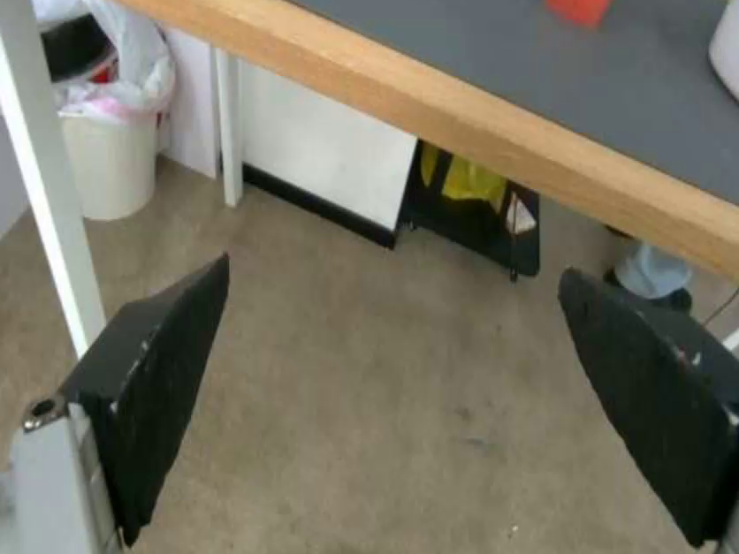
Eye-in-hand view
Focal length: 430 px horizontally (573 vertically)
[INFO] distance from camera to the lined bin located at x=108, y=149 (mm): 977
[INFO] depth reading for the white leg located at x=34, y=157 (mm): 479
[INFO] far object the spot at x=526, y=314 vs the spot at x=495, y=157: spot at x=526, y=314
[INFO] dist the lined bin located at x=108, y=149 to the white leg located at x=34, y=157 (mm): 557
